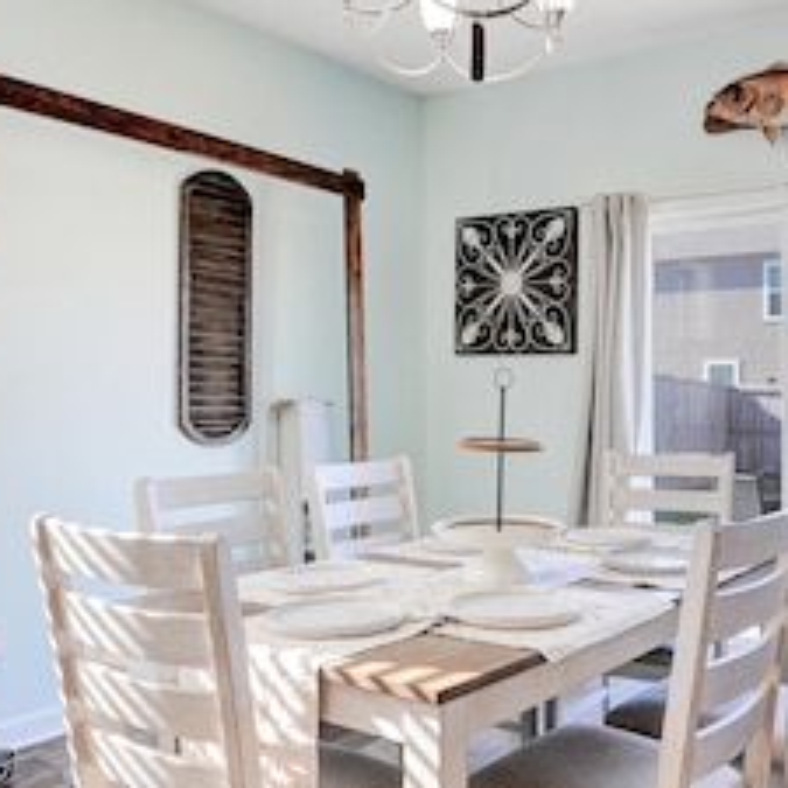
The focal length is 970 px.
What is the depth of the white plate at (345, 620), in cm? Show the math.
Edge pixels: (267, 623), (407, 614)
Actual size ~ 24.5 cm
Size in pixels = sqrt((407 - 267)**2 + (623 - 614)**2) = 140 px
Depth = focal length * actual size / size in pixels = 970 * 24.5 / 140 = 169.8 cm
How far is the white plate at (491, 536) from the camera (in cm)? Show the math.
Edge pixels: (427, 542), (563, 527)
Actual size ~ 26.8 cm
Size in pixels = sqrt((563 - 427)**2 + (542 - 527)**2) = 137 px
Depth = focal length * actual size / size in pixels = 970 * 26.8 / 137 = 189.8 cm
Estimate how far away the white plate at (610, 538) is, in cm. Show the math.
Edge pixels: (558, 538), (651, 538)
Actual size ~ 24.9 cm
Size in pixels = 651 - 558 = 93 px
Depth = focal length * actual size / size in pixels = 970 * 24.9 / 93 = 259.7 cm
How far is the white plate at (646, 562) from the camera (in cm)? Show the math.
Edge pixels: (602, 564), (689, 564)
Actual size ~ 20.3 cm
Size in pixels = 689 - 602 = 87 px
Depth = focal length * actual size / size in pixels = 970 * 20.3 / 87 = 226.3 cm
